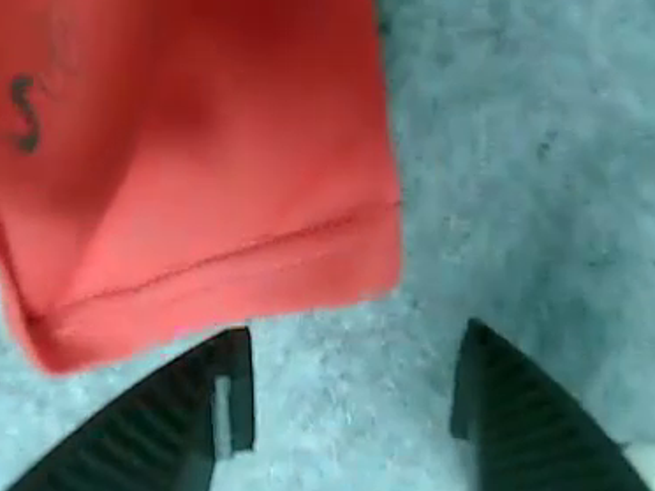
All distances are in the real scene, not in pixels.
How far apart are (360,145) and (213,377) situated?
1.82 inches

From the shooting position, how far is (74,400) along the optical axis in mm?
174

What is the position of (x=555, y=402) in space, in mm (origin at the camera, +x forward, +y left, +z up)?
(112, -31, -21)

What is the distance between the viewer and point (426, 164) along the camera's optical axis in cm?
15.2

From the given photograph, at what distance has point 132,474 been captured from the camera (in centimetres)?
9.7

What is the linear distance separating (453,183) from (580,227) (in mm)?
29

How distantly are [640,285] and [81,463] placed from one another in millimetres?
122

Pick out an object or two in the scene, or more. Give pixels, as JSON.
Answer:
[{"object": "red shirt", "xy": [143, 55]}]

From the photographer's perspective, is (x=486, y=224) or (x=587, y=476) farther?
(x=486, y=224)

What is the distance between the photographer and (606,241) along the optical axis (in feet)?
0.545

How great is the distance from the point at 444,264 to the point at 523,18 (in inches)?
2.02

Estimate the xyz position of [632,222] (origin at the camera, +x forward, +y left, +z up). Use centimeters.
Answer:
(16.5, -6.1, 0.5)

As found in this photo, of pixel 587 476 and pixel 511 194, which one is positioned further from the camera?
pixel 511 194

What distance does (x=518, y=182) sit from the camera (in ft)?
0.514

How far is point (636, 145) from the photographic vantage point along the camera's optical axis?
0.509 feet

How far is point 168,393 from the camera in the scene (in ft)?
0.373

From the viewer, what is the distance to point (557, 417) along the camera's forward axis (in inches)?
4.29
